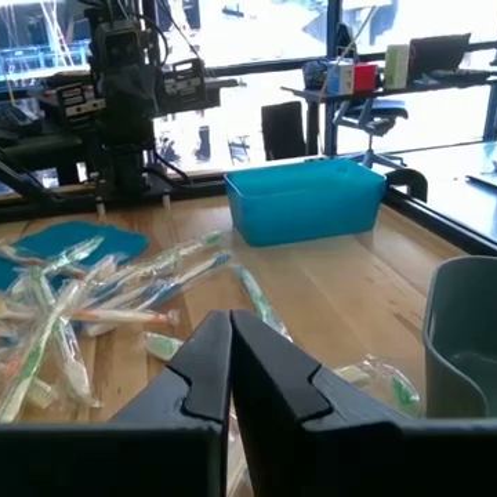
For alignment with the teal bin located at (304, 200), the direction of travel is right.
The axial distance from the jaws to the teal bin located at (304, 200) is 17 in.
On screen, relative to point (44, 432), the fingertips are higher.
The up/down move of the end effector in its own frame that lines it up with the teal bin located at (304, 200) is 3 in down.
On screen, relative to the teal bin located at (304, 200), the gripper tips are lower.
